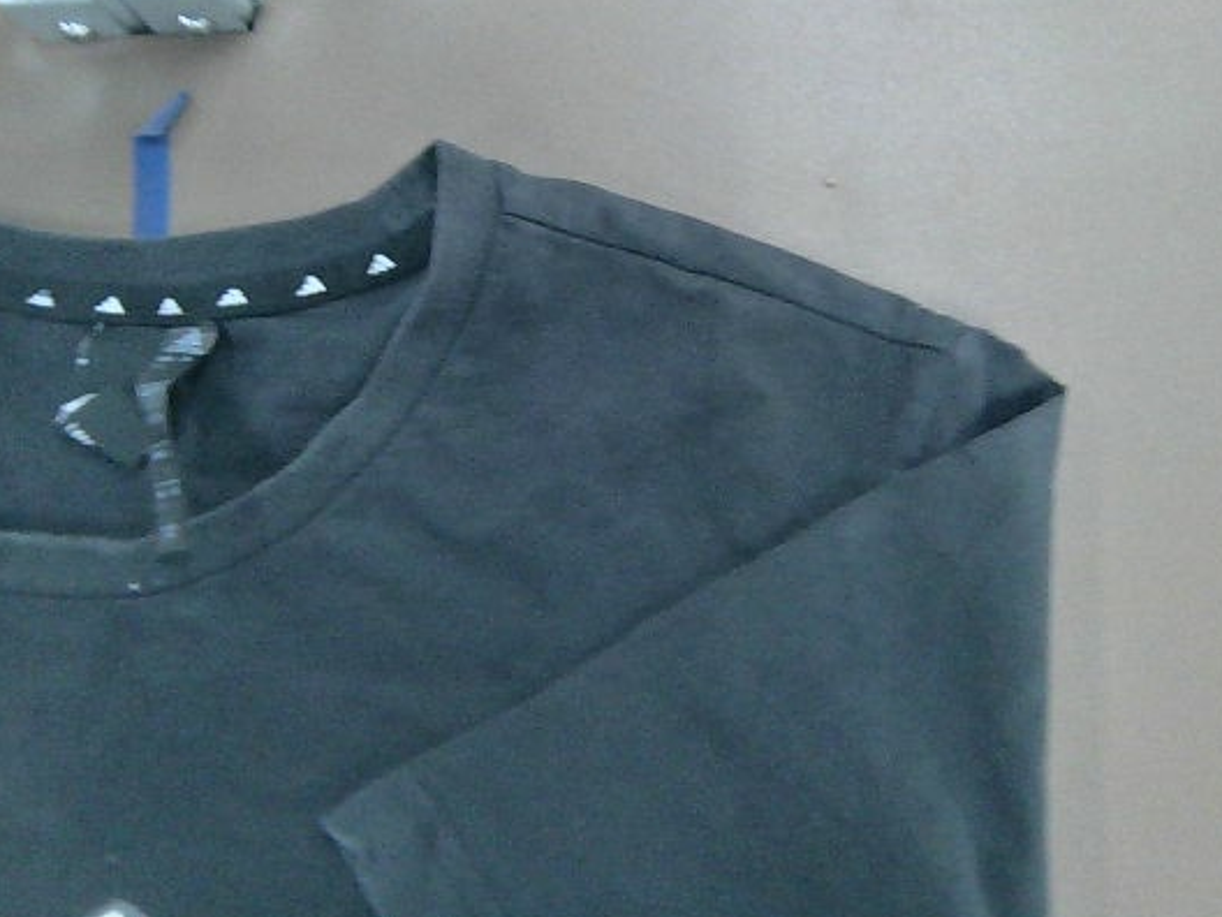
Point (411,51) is 0.00 m above the table.
